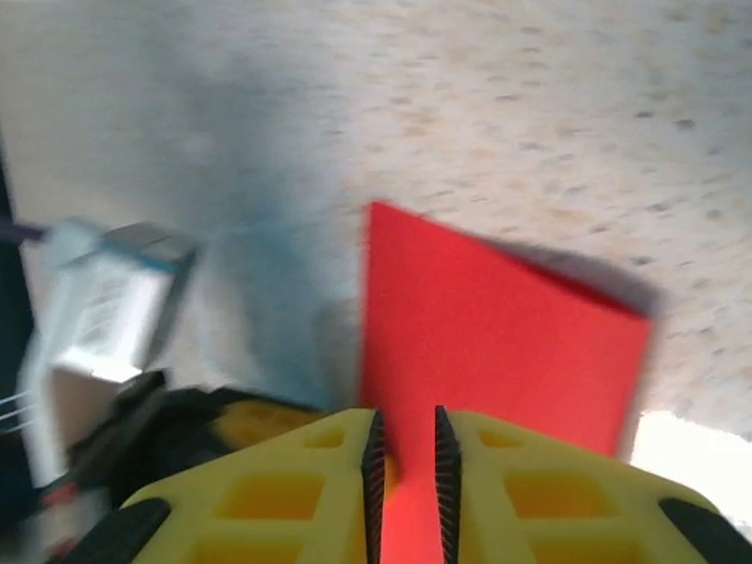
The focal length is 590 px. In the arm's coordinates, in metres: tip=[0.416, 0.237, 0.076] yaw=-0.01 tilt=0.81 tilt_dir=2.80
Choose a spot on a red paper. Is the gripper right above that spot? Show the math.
Red paper: pixel (474, 329)
Where the gripper would land: (606, 318)
Error right in the picture ~ -0.040 m
Error up in the picture ~ -0.014 m
Picture right, in the arm's axes = (cos(yaw), sin(yaw)) = (cos(-0.01), sin(-0.01)) = (1.000, -0.010)
Picture up, in the arm's axes = (-sin(yaw), cos(yaw)) = (0.010, 1.000)
Move = error right * picture right + error up * picture up = -0.040 * (1.000, -0.010) + (-0.014) * (0.010, 1.000) = (-0.040, -0.014) m
Goal = tip + move = (0.416, 0.237) + (-0.040, -0.014) = (0.376, 0.223) m
Distance to move = sqrt((-0.040)**2 + (-0.014)**2) = 0.042 m
Lined up (within 0.02 m)? 0.042 >= 0.02, so no
